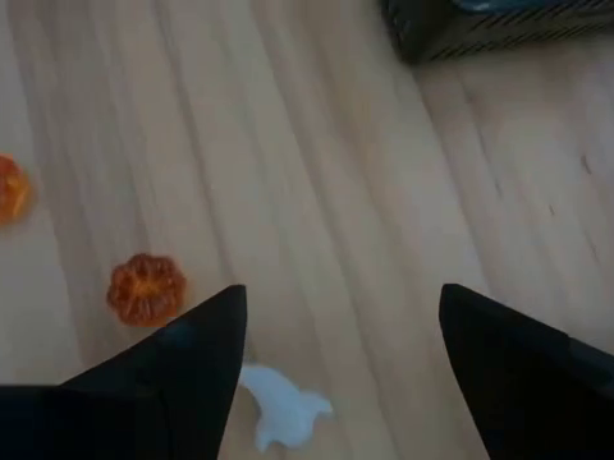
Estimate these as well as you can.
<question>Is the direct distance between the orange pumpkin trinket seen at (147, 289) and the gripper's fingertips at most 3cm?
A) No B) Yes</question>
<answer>A) No</answer>
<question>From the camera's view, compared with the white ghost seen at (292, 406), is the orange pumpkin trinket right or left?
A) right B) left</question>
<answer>B) left</answer>
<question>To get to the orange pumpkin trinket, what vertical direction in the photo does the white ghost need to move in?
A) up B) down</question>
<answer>A) up</answer>
